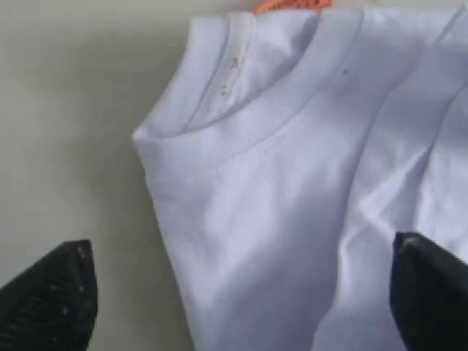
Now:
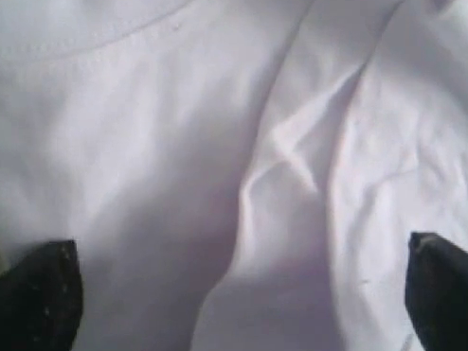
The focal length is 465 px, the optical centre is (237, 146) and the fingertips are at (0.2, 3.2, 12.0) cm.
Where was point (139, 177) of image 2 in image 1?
[265, 241]
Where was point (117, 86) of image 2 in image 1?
[246, 180]
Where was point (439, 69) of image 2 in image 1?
out of view
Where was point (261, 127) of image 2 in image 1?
[350, 200]
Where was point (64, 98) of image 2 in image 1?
[213, 192]
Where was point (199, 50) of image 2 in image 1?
[299, 150]
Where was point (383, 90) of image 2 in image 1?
[452, 163]
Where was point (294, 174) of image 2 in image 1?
[379, 234]
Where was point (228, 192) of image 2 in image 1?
[330, 249]
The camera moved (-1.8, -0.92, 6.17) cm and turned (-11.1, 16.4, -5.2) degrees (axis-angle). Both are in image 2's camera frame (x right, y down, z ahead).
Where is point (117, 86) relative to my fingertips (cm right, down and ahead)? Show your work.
In image 1: (246, 180)
Lens distortion: small
With the camera's turn undone = (246, 180) rotated by (11.1, -16.4, 5.2) degrees = (110, 83)
Disparity in x = 110 - 117 = -7 px, too small to triangulate
Depth ~ 12.2 cm
Right of the camera = (x - centre x) * depth / focal length = (117 - 237) * 12.2 / 465 = -3.1 cm
Down from the camera = (y - centre y) * depth / focal length = (86 - 146) * 12.2 / 465 = -1.6 cm
Offset = (right, down, depth) - fingertips = (-3.1, -1.6, 12.2) - (0.2, 3.2, 12.0) = (-3.3, -4.8, 0.2) cm
Between the fingers? no
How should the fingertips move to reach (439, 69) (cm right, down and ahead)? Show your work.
In image 1: out of view, so can't triangulate
Depth ~ 17.8 cm
Right of the camera = (x - centre x) * depth / focal length = (439 - 237) * 17.8 / 465 = 7.7 cm
Down from the camera = (y - centre y) * depth / focal length = (69 - 146) * 17.8 / 465 = -2.9 cm
Offset = (right, down, depth) - fingertips = (7.7, -2.9, 17.8) - (0.2, 3.2, 12.0) = (7.5, -6.1, 5.8) cm
Between the fingers? no
